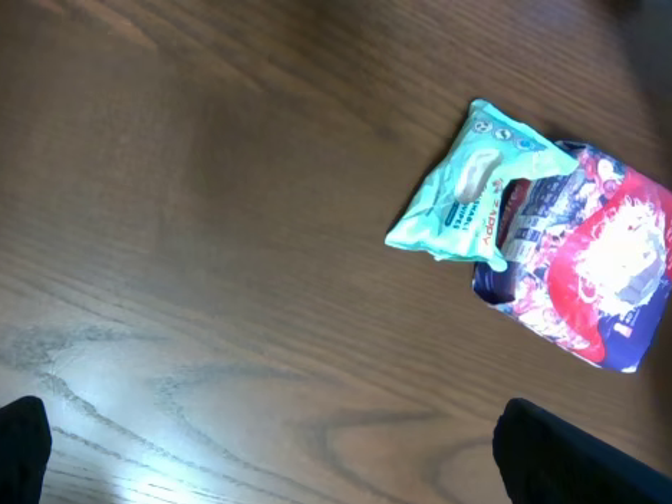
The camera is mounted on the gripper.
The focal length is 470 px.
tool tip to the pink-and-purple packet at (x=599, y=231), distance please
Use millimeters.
311 millimeters

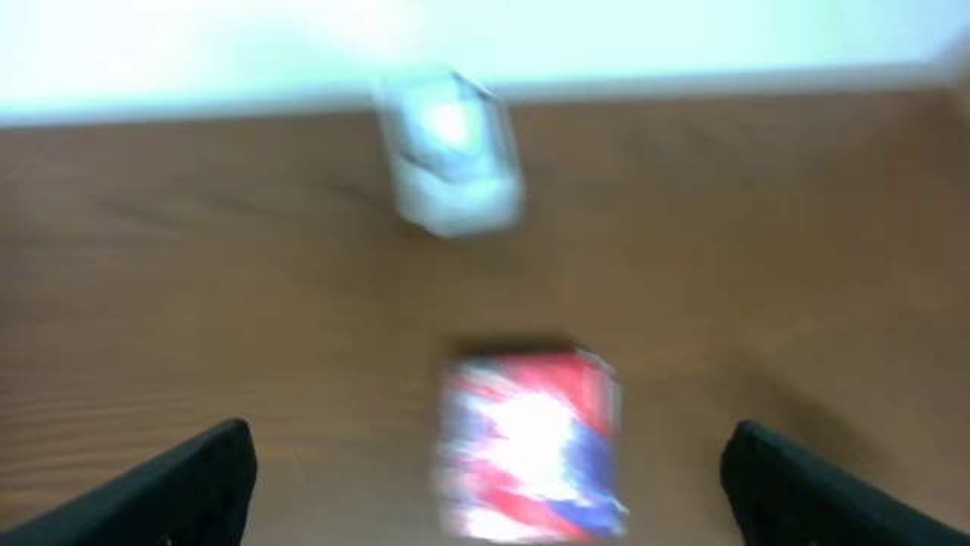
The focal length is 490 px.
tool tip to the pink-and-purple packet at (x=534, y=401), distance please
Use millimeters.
289 millimeters

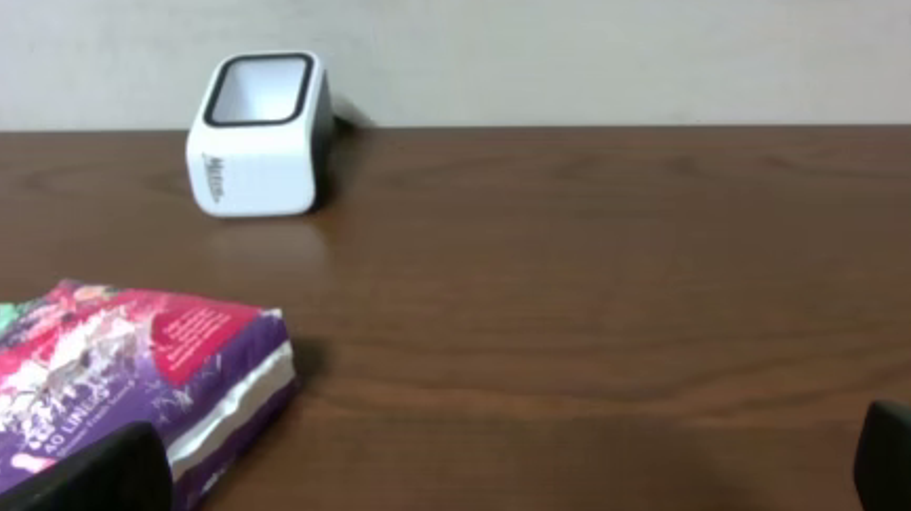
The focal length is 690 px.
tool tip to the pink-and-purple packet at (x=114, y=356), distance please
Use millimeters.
240 millimeters

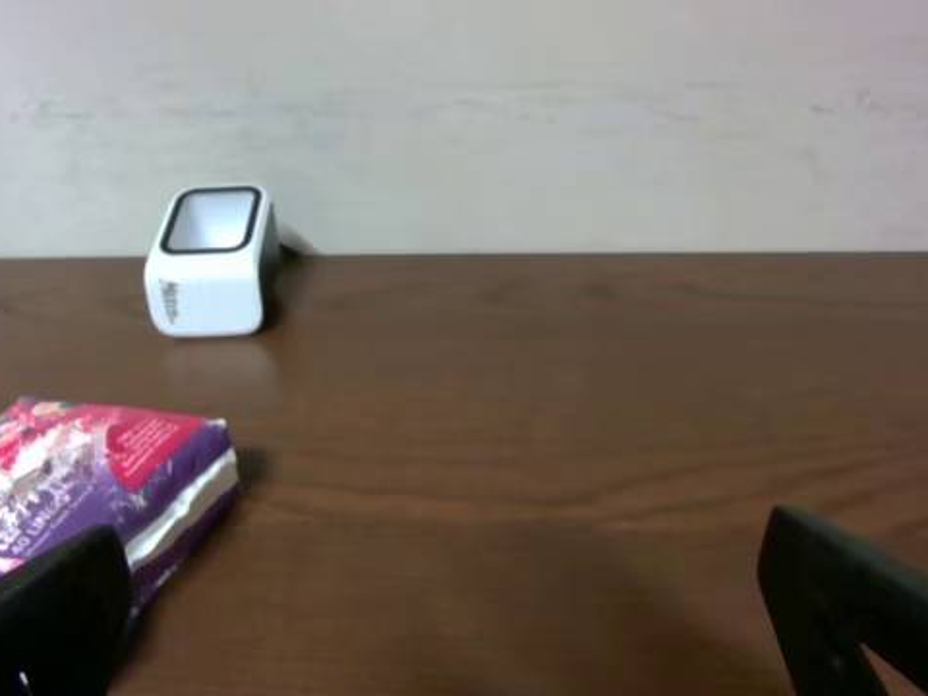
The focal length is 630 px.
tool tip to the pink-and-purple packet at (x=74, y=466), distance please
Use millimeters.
240 millimeters

